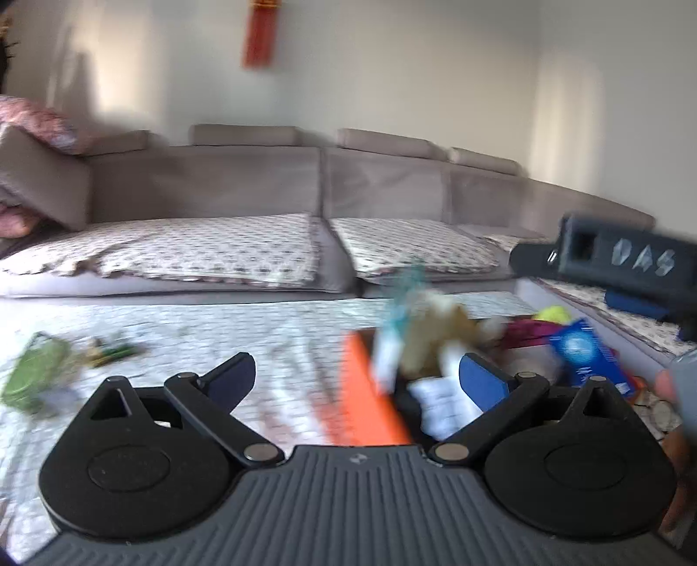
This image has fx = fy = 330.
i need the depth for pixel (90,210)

Around 0.988 meters

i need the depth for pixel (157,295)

Around 0.686 meters

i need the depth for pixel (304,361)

Around 0.360 meters

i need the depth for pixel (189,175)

Around 1.126 meters

